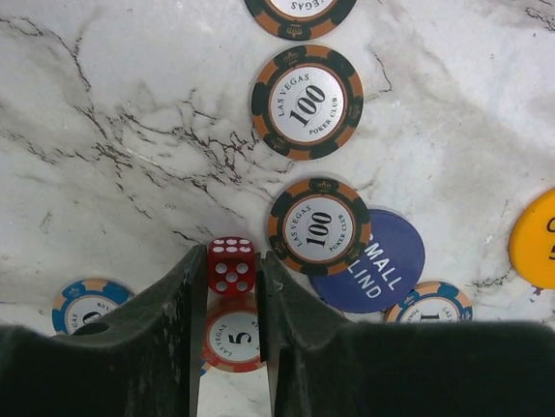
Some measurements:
Side to side, the width of the red die @ x=231, y=275 is about 18 mm.
The direct distance between the red die @ x=231, y=275 and the blue disc @ x=85, y=300 works out to 66 mm.
